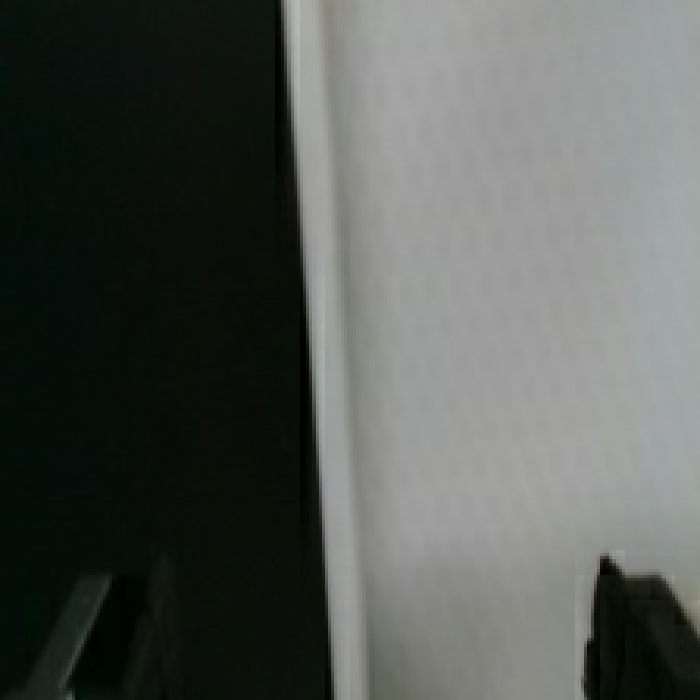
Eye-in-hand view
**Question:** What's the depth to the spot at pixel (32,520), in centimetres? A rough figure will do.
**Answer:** 14 cm

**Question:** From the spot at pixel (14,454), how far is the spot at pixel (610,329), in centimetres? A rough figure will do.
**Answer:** 17 cm

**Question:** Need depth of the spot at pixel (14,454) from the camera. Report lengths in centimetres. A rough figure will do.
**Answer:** 14 cm

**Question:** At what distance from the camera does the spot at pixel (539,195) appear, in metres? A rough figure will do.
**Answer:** 0.12 m

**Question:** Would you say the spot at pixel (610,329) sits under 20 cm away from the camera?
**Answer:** Yes

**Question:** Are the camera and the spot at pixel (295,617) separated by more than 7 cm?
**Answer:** Yes

